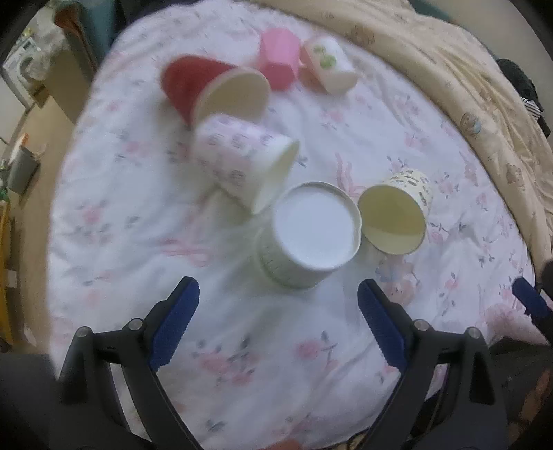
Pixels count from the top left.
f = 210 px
Point <312, 294> is further than point <261, 134> by how much? Answer in a sentence.
Answer:
Taking point <261, 134> as the reference, point <312, 294> is farther away by 3.4 cm.
Find the real distance, not the image one, between point <134, 306> and point <261, 288>. Answer in a sentence.
Answer:
Point <134, 306> and point <261, 288> are 11.5 cm apart.
Give the 3D distance separating point <144, 149> and point <378, 144>. Answer in a sentence.
Answer:
The distance of point <144, 149> from point <378, 144> is about 28.3 cm.
What is the Euclidean distance between point <261, 134> and point <341, 201>? Answer in a sentence.
Answer:
The real-world distance between point <261, 134> and point <341, 201> is approximately 7.3 cm.
am i right that point <341, 201> is further from camera than point <261, 288>
Write 1 for yes and 0 for no.
Answer:
0
Where along the depth axis is point <144, 149>, counting from the camera? Answer in a sentence.
Answer:
Relative to the camera, point <144, 149> sits at a depth of 19.2 cm.
